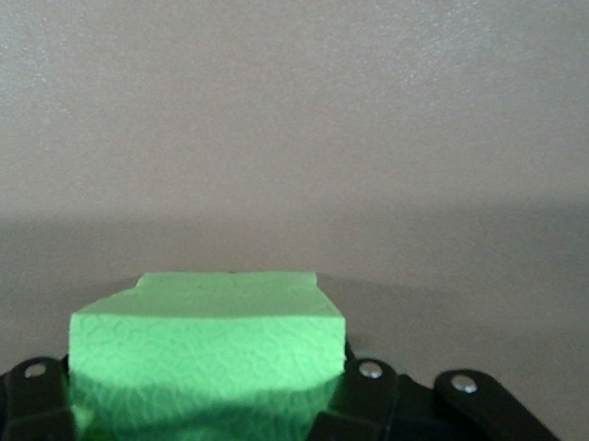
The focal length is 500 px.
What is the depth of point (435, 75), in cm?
16.2
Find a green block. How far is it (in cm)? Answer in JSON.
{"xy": [191, 361], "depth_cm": 11.0}
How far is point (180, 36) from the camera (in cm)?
16.2
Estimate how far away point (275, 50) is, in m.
0.162
